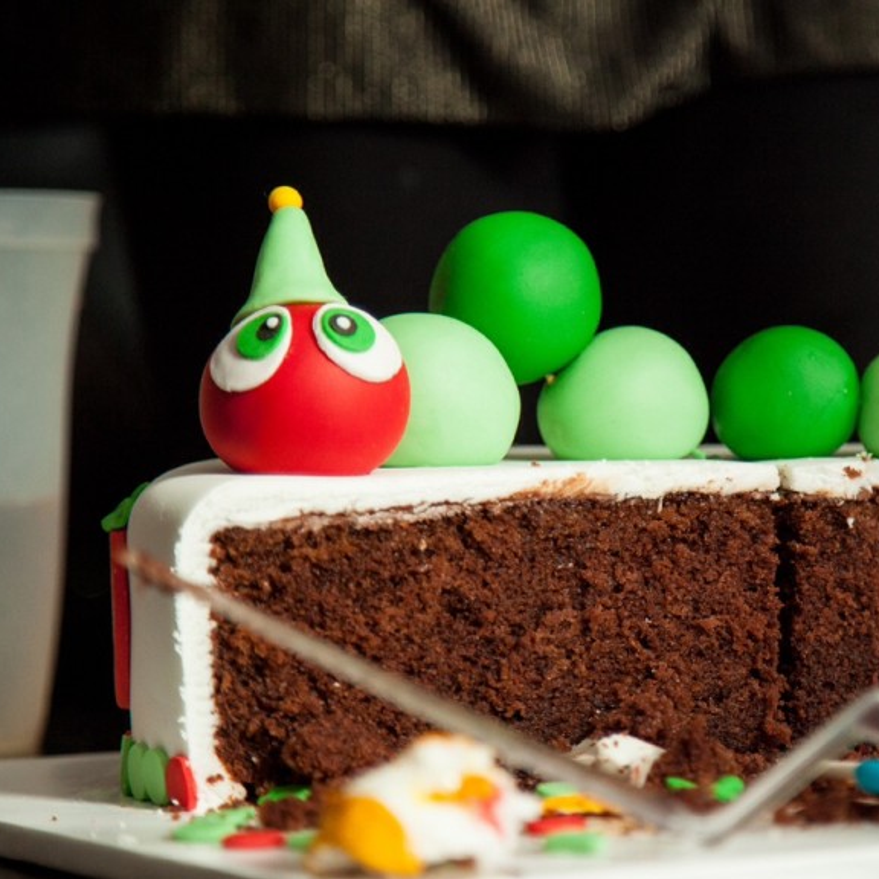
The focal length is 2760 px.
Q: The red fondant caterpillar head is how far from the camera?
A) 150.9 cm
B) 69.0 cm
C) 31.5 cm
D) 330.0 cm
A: B)
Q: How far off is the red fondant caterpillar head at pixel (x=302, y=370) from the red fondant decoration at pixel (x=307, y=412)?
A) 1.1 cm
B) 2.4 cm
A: A)
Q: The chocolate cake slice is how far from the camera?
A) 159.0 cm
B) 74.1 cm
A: B)
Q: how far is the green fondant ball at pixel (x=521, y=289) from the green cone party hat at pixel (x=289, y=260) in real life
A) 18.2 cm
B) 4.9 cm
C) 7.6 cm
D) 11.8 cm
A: C)
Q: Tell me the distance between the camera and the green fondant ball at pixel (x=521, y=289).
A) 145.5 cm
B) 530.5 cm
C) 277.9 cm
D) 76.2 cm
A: D)
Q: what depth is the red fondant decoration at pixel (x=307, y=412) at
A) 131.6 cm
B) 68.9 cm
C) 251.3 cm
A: B)
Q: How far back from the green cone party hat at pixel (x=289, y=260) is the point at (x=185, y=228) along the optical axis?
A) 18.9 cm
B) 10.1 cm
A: A)
